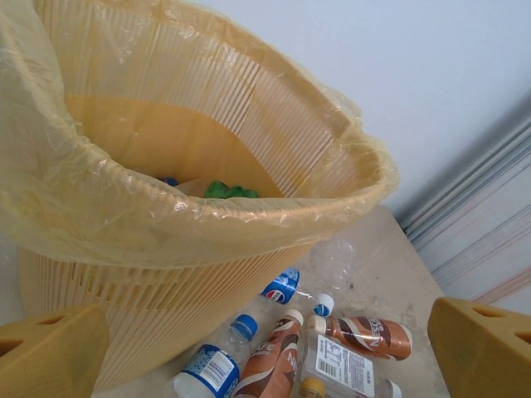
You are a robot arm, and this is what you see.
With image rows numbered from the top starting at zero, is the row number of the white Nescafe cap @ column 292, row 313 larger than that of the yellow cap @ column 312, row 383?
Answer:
No
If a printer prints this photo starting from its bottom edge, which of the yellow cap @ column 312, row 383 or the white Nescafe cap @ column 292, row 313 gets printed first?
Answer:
The yellow cap
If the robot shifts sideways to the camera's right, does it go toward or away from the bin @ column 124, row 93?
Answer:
Away from
